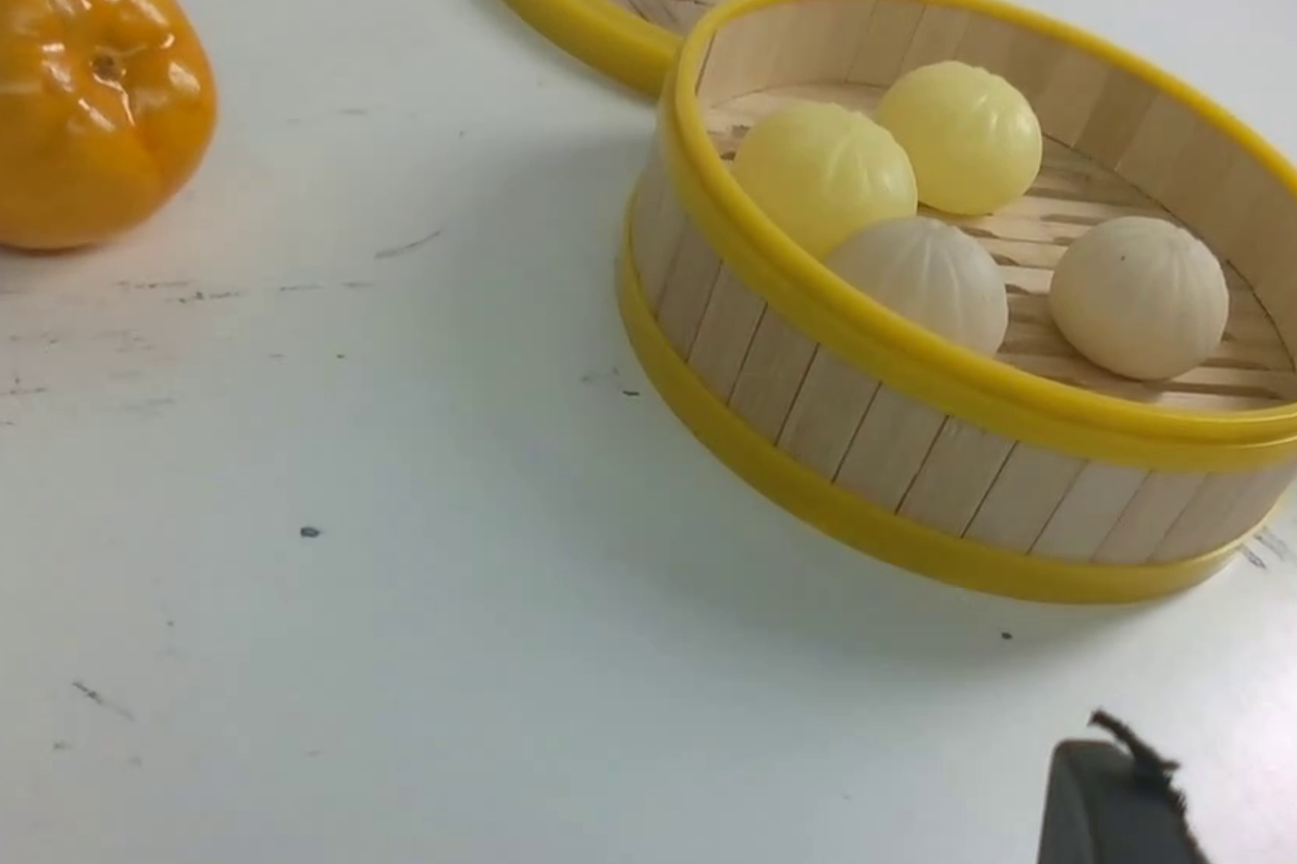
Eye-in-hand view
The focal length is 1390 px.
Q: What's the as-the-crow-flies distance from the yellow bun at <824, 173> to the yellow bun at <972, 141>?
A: 7.0 centimeters
